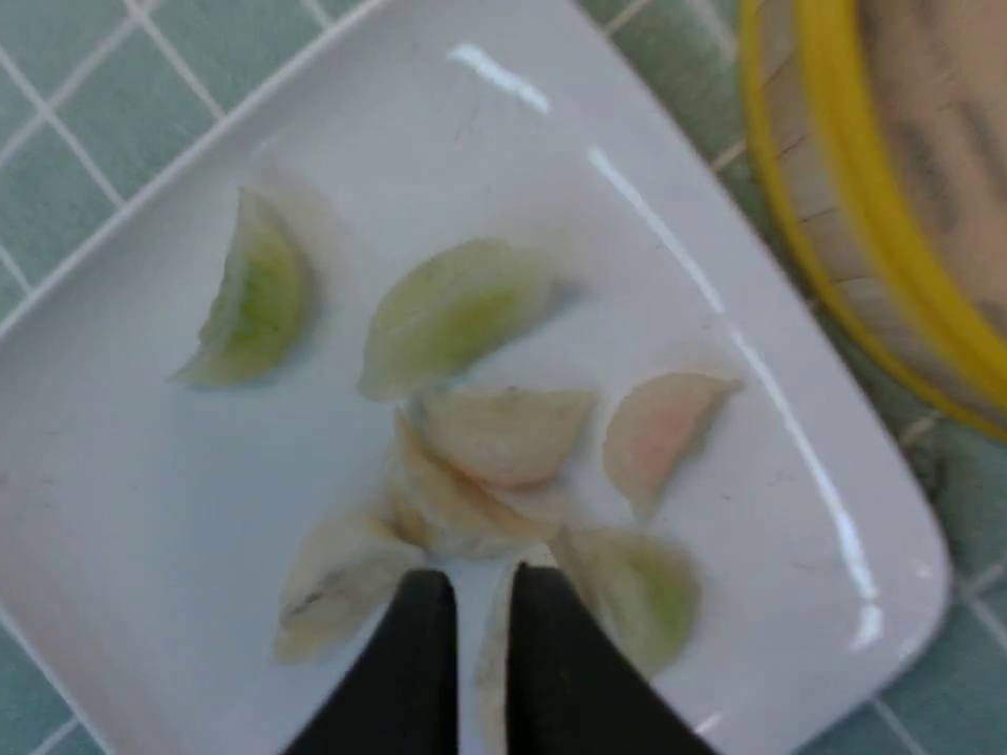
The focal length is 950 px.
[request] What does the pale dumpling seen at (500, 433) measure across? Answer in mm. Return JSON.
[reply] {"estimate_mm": 30}
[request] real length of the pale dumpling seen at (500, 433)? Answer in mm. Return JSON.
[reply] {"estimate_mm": 46}
